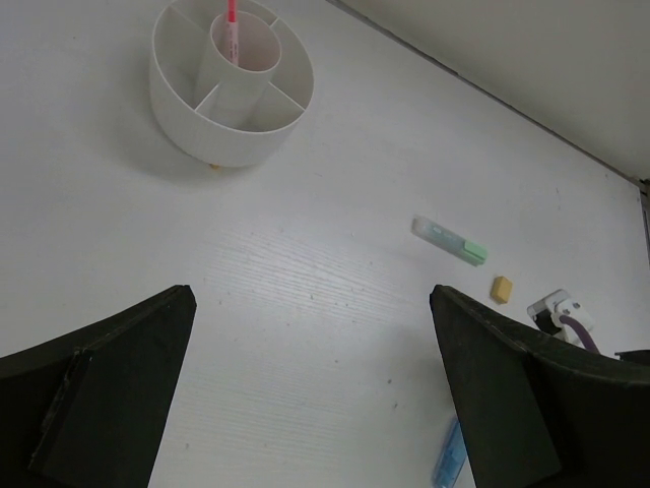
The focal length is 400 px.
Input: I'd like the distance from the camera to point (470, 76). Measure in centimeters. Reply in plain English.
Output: Looks like 67.0 centimeters.
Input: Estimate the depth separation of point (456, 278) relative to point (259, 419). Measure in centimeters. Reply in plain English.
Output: My estimate is 15.5 centimeters.
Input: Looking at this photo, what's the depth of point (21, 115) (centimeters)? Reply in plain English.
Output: Close to 35.5 centimeters.
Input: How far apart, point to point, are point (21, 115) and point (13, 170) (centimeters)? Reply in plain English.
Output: ~5.4 centimeters
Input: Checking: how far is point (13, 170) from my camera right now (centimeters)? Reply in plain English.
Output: About 34.1 centimeters.
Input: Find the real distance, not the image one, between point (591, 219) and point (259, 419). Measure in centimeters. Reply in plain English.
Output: 67.6 centimeters
